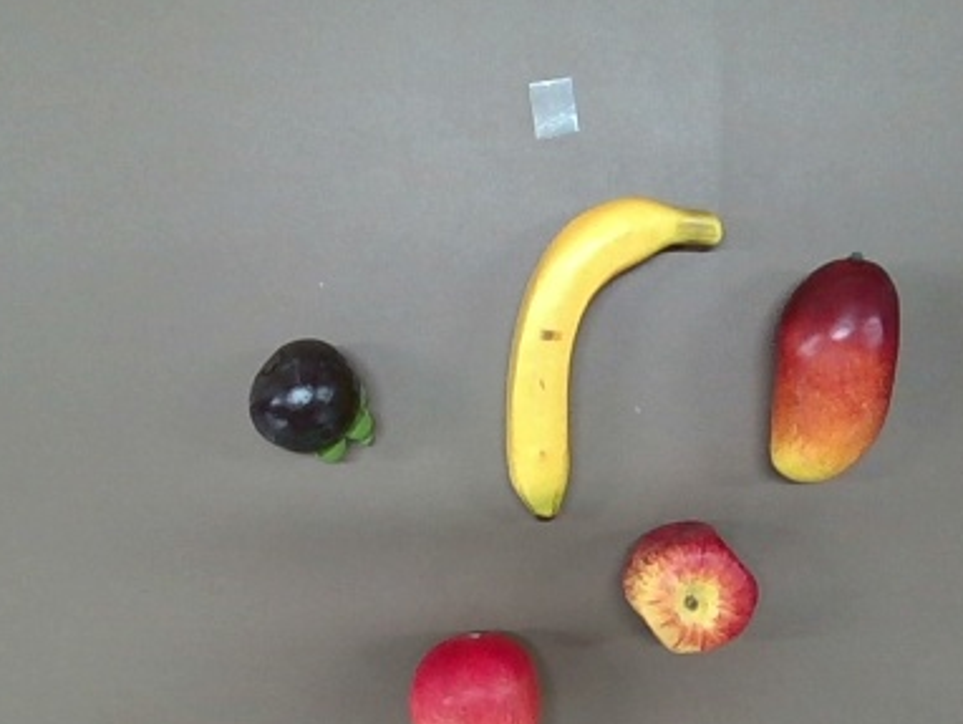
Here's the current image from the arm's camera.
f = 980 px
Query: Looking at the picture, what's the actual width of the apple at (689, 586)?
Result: About 5.9 centimeters
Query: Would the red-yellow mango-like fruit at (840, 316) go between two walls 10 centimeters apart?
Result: Yes
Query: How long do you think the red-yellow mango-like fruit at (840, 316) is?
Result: About 11.5 centimeters
